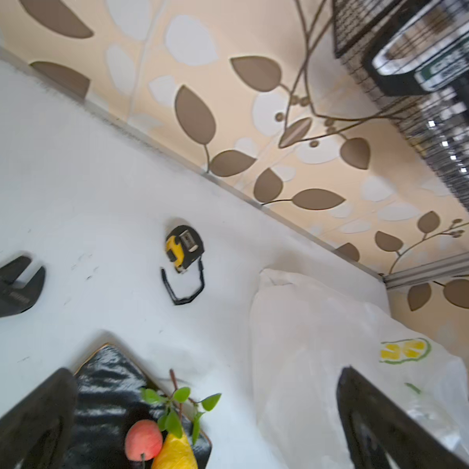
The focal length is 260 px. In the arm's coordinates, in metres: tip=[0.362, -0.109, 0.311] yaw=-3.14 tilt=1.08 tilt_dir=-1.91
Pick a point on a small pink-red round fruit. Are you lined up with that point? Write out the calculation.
Small pink-red round fruit: pixel (144, 435)
Spot straight below the gripper: (71, 392)
Error right in the image ~ 0.079 m
Error up in the image ~ -0.040 m
Image right, in the arm's axes = (cos(yaw), sin(yaw)) = (cos(-3.14), sin(-3.14)) = (-1.000, -0.002)
Image up, in the arm's axes = (-sin(yaw), cos(yaw)) = (0.002, -1.000)
Move = error right * image right + error up * image up = 0.079 * (-1.000, -0.002) + (-0.040) * (0.002, -1.000) = (-0.079, 0.040) m
Target = tip + move = (0.362, -0.109) + (-0.079, 0.040) = (0.283, -0.069) m
Length of the move = sqrt((-0.079)**2 + 0.040**2) = 0.089 m
Lined up (within 0.02 m)? 0.089 >= 0.02, so no
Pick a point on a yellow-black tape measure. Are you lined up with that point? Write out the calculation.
Yellow-black tape measure: pixel (183, 246)
Spot straight below the gripper: (71, 392)
Error right in the image ~ 0.119 m
Error up in the image ~ 0.196 m
Image right, in the arm's axes = (cos(yaw), sin(yaw)) = (cos(-3.14), sin(-3.14)) = (-1.000, -0.002)
Image up, in the arm's axes = (-sin(yaw), cos(yaw)) = (0.002, -1.000)
Move = error right * image right + error up * image up = 0.119 * (-1.000, -0.002) + 0.196 * (0.002, -1.000) = (-0.119, -0.196) m
Target = tip + move = (0.362, -0.109) + (-0.119, -0.196) = (0.243, -0.305) m
Length of the move = sqrt((-0.119)**2 + (-0.196)**2) = 0.229 m
Lined up (within 0.02 m)? 0.229 >= 0.02, so no
